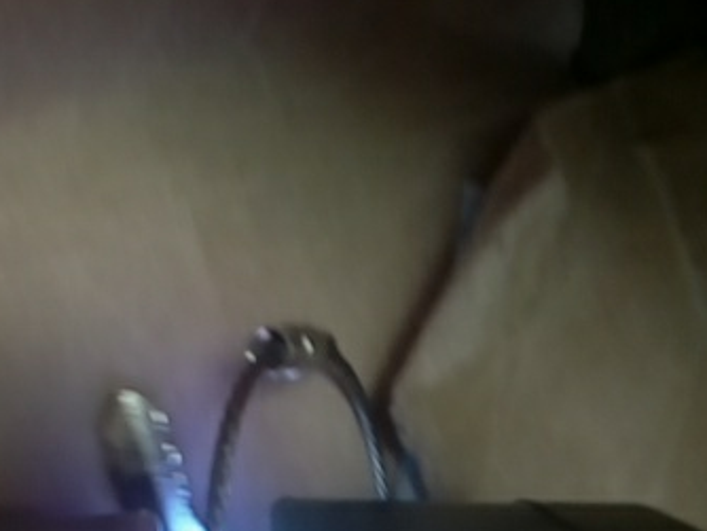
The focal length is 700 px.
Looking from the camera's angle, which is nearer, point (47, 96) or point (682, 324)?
point (47, 96)

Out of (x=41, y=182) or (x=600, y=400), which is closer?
(x=41, y=182)

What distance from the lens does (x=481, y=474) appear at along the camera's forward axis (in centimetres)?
8.5

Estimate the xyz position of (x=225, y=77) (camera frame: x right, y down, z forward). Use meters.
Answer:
(-0.013, -0.020, 0.073)

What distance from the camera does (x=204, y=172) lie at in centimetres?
7.2

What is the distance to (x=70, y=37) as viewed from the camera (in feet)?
0.204

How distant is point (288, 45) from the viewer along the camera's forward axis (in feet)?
0.252

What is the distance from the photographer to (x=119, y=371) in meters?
0.065

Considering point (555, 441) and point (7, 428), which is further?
point (555, 441)

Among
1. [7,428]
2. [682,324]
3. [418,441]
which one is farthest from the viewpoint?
[682,324]

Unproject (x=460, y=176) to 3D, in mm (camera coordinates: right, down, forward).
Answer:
(13, -11, 89)

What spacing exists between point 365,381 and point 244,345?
0.015 metres

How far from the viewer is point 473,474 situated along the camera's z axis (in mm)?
84

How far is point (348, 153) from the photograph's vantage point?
81mm

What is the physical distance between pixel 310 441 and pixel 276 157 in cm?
3.1

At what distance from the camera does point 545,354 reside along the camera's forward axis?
0.091m

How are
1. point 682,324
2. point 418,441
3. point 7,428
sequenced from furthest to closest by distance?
point 682,324, point 418,441, point 7,428

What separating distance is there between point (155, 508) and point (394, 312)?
3.4 centimetres

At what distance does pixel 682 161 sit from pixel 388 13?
0.044 m

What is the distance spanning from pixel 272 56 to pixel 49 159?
26 millimetres

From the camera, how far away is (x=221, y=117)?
73mm

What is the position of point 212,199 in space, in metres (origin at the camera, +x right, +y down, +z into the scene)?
(-0.014, -0.007, 0.072)

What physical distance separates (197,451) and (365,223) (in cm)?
3.2
